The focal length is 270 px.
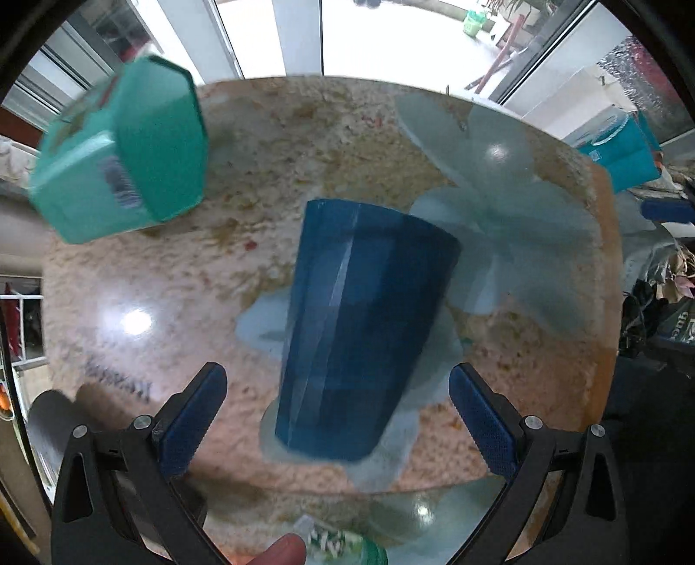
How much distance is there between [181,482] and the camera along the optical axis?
142 millimetres

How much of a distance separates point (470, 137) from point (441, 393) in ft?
0.643

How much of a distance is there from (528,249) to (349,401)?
0.579 ft

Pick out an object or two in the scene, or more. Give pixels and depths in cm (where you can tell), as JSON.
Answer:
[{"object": "teal hexagonal box", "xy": [122, 157]}, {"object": "dark blue cup", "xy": [361, 330], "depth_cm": 9.8}, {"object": "black cylinder", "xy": [48, 417]}, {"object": "glass-topped granite table", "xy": [217, 270]}]

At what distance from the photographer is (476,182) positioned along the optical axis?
0.169 meters

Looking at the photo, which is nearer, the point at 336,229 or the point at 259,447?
the point at 336,229

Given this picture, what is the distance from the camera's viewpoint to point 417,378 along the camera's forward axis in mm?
166

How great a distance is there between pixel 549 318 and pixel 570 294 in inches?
1.48

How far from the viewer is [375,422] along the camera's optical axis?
0.363ft

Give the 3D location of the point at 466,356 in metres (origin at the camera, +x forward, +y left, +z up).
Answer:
(0.167, -0.087, -0.047)

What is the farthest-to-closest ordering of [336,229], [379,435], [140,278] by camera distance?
[140,278] > [379,435] > [336,229]

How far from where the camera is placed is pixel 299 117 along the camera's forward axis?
0.537ft

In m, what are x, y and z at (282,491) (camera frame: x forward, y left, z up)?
(0.161, 0.046, -0.158)

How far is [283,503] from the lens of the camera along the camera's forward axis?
160 millimetres

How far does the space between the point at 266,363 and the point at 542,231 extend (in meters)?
0.235

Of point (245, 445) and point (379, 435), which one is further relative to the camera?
point (245, 445)

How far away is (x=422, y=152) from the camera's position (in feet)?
0.550

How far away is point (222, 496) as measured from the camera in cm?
15.8
